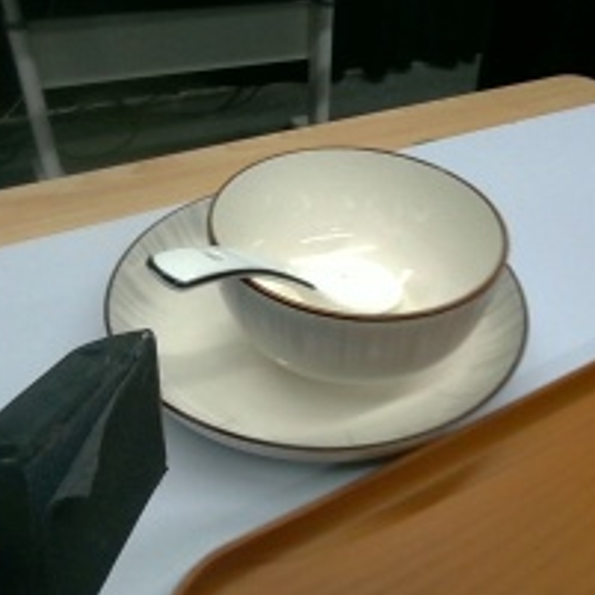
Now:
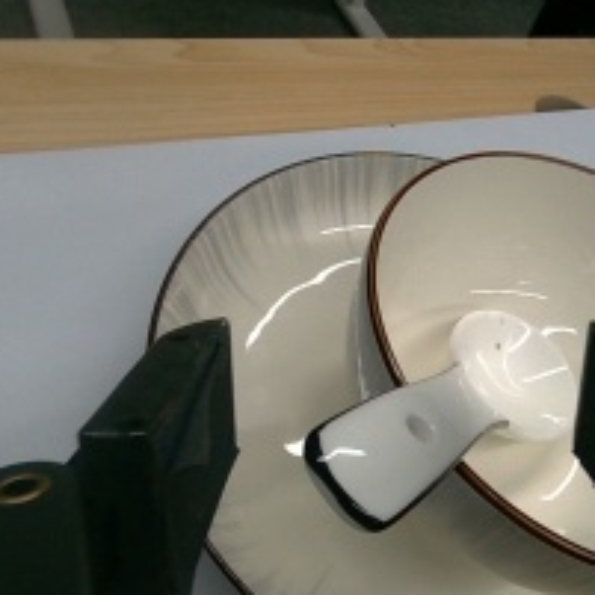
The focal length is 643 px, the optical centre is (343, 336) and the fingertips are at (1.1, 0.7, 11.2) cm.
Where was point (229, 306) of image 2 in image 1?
[149, 318]
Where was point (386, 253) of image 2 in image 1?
[222, 228]
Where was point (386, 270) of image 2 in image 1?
[225, 238]
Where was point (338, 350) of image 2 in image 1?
[226, 314]
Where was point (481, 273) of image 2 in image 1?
[302, 229]
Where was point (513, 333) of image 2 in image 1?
[342, 262]
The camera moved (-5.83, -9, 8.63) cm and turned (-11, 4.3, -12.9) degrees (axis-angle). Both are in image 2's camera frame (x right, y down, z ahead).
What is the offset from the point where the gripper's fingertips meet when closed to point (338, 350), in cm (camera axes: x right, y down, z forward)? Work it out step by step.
Same point in image 1: (226, 314)
Lens distortion: small
Without the rotation = (226, 314) rotated by (11, -4.3, 12.9) degrees = (194, 155)
Shift in y = 155 − 350 = -195 px
Pixels from centre = 155 − 336 = -181 px
Depth = (focal length × move down − pixels from centre × move ahead) ÷ shift = (643 × (-9) − (-181) × 8.63) ÷ (-195) = (-5787 − (-1562.03)) ÷ (-195) = -4224.97 ÷ (-195) = 21.7 cm
Right of the camera = (x − centre x) × depth ÷ focal length = (338 − 343) × 21.7 ÷ 643 = -0.2 cm
Down from the camera = (y − centre y) × depth ÷ focal length = (350 − 336) × 21.7 ÷ 643 = 0.5 cm
Offset = (right, down, depth) − fingertips = (-0.2, 0.5, 21.7) − (1.1, 0.7, 11.2) = (-1.3, -0.2, 10.5) cm
Between the fingers? no
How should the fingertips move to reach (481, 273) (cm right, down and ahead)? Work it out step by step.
Same point in image 1: (302, 229)
Lens distortion: small
Without the rotation = (302, 229) rotated by (11, -4.3, 12.9) degrees = (291, 83)
Shift in x = 291 − 481 = -190 px
Pixels from centre = 291 − 343 = -52 px
Depth = (focal length × move right − pixels from centre × move ahead) ÷ shift = (643 × (-5.83) − (-52) × 8.63) ÷ (-190) = (-3748.69 − (-448.76)) ÷ (-190) = -3299.93 ÷ (-190) = 17.4 cm
Right of the camera = (x − centre x) × depth ÷ focal length = (481 − 343) × 17.4 ÷ 643 = 3.7 cm
Down from the camera = (y − centre y) × depth ÷ focal length = (273 − 336) × 17.4 ÷ 643 = -1.7 cm
Offset = (right, down, depth) − fingertips = (3.7, -1.7, 17.4) − (1.1, 0.7, 11.2) = (2.6, -2.4, 6.2) cm
Between the fingers? no
